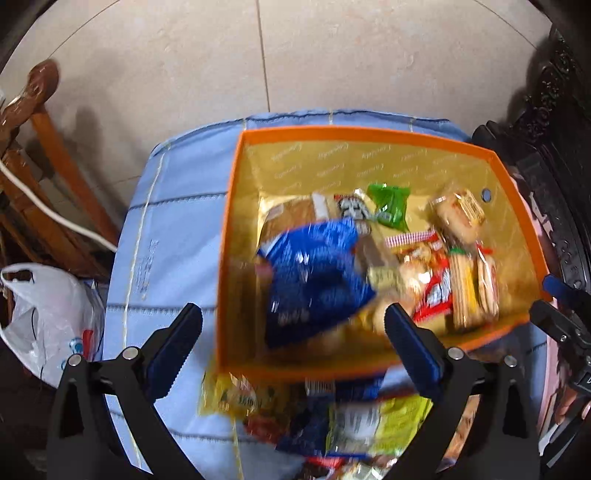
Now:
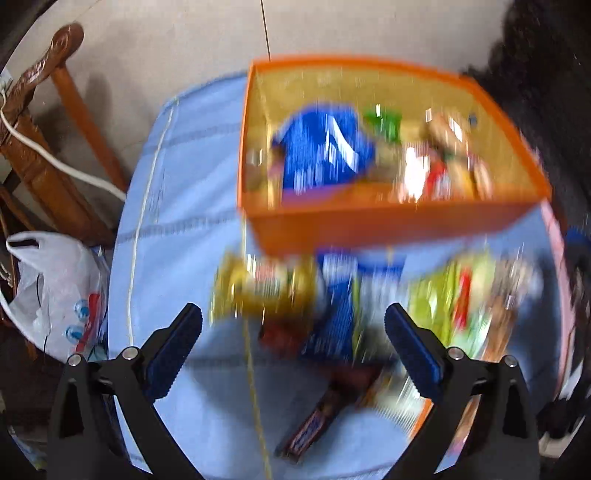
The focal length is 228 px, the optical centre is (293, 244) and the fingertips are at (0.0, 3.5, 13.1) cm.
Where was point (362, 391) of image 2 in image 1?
[333, 469]
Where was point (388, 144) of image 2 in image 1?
[391, 229]
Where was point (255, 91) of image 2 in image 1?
[245, 165]
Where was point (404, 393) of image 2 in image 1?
[369, 476]
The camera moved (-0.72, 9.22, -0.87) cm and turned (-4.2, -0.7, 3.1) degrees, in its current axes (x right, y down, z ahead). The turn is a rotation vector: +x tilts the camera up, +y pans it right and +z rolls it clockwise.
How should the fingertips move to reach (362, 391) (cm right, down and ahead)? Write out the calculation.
In image 1: (333, 469)
Lens distortion: too large to triangulate
Estimated depth ~ 17.9 cm
Right of the camera ~ 6.8 cm
Down from the camera ~ 14.3 cm
From the fingertips = (right, down, depth) - fingertips = (6.8, 14.3, 17.9) - (0.0, 3.5, 13.1) = (6.8, 10.8, 4.8) cm
Between the fingers? no
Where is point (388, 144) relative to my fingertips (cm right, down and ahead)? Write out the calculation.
In image 1: (391, 229)
Lens distortion: too large to triangulate
Estimated depth ~ 26.9 cm
Right of the camera ~ 13.0 cm
Down from the camera ~ -13.6 cm
From the fingertips = (right, down, depth) - fingertips = (13.0, -13.6, 26.9) - (0.0, 3.5, 13.1) = (13.0, -17.1, 13.8) cm
Between the fingers? no
